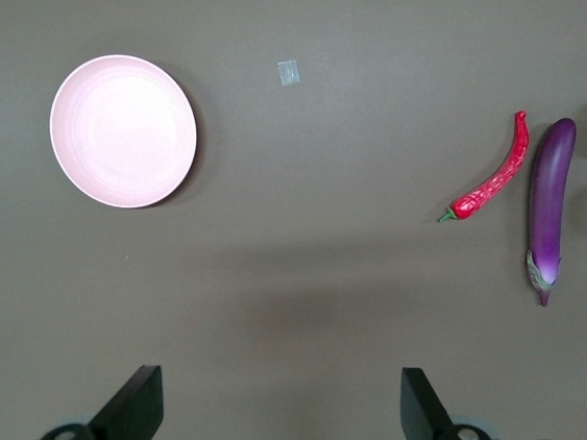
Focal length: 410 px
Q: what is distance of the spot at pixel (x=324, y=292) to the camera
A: approximately 22.8 in
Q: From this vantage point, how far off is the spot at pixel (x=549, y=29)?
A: approximately 19.6 in
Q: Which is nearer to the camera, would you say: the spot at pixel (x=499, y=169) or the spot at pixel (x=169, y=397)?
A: the spot at pixel (x=499, y=169)
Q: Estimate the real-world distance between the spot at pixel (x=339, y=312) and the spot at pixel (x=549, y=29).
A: approximately 18.2 in
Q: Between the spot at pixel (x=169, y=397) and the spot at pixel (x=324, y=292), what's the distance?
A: approximately 11.7 in
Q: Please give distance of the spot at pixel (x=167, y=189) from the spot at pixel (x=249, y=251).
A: approximately 5.6 in
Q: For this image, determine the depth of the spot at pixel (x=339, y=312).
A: approximately 22.9 in
